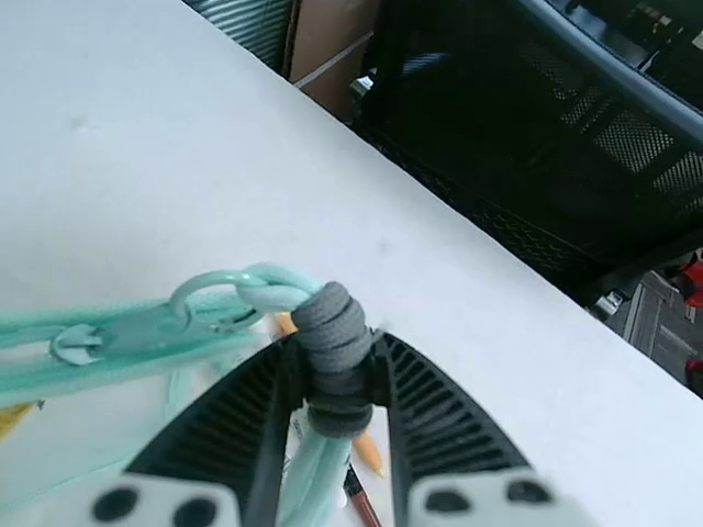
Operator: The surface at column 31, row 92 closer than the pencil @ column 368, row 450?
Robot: no
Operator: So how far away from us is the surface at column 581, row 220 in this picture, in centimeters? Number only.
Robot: 59.5
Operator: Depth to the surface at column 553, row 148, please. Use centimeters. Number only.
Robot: 54.2
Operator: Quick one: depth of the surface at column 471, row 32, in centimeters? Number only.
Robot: 48.8
